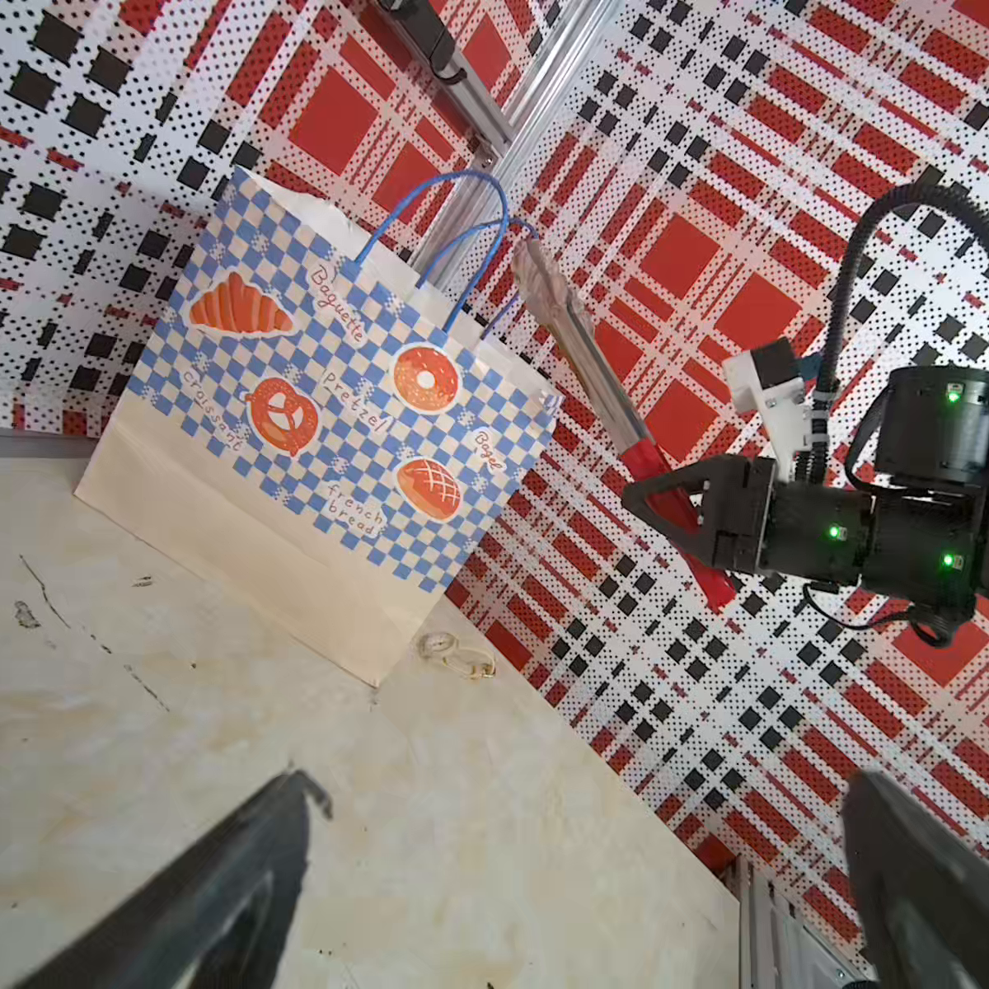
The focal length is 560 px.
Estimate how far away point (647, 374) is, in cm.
67.1
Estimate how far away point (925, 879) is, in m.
0.072
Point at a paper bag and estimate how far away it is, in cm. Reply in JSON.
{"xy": [323, 429], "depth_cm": 41.3}
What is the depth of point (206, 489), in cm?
42.9
